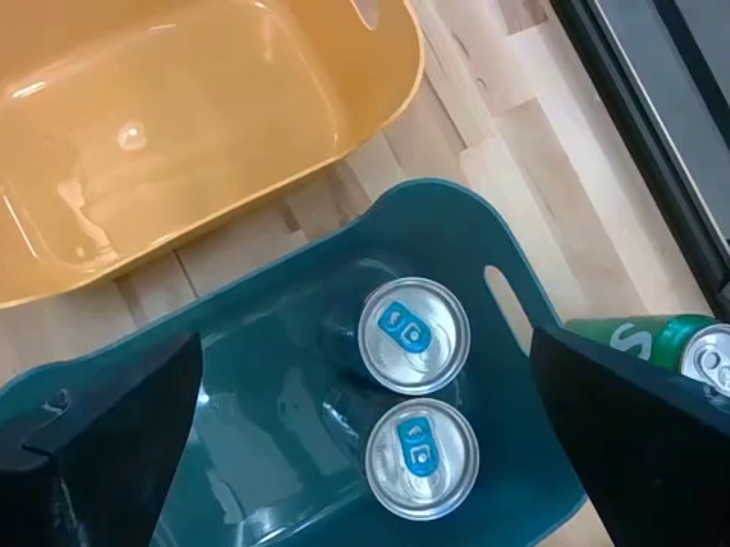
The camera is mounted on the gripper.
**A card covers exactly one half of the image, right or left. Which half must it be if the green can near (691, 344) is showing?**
left

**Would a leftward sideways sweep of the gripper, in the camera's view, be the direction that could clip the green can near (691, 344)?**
no

